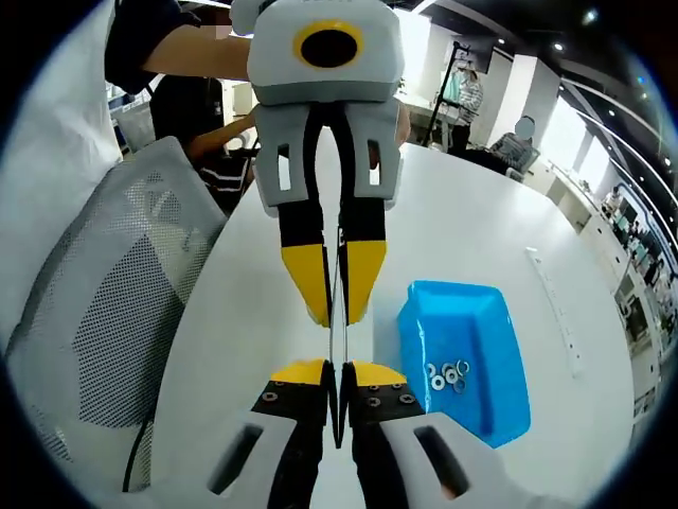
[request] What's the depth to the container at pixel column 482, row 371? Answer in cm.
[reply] 19 cm.
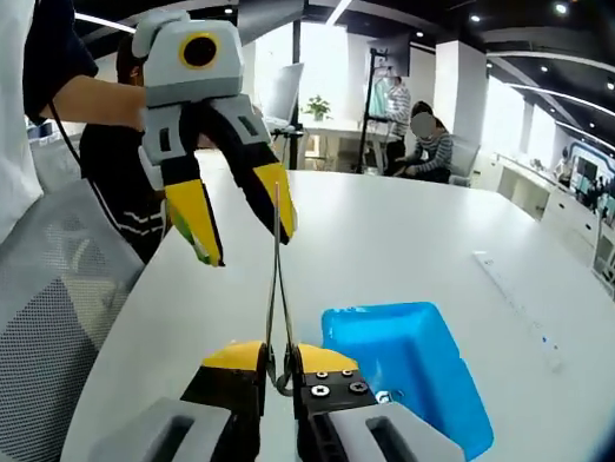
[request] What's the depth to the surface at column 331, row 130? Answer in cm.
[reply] 212 cm.
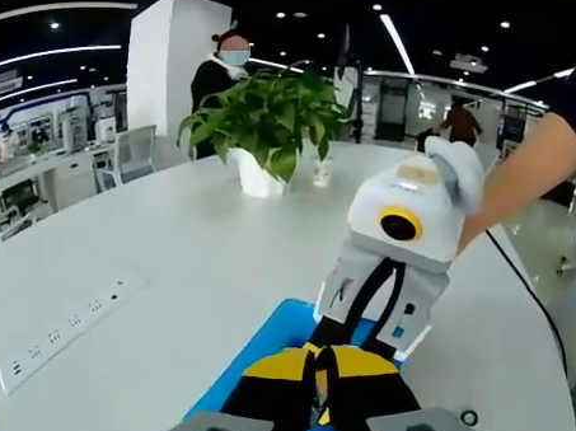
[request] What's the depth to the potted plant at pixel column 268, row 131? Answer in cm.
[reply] 56 cm.
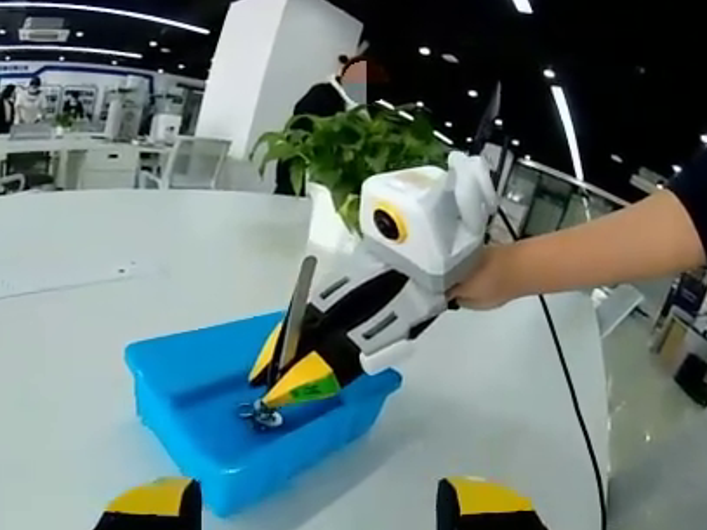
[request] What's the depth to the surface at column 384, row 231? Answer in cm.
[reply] 23 cm.
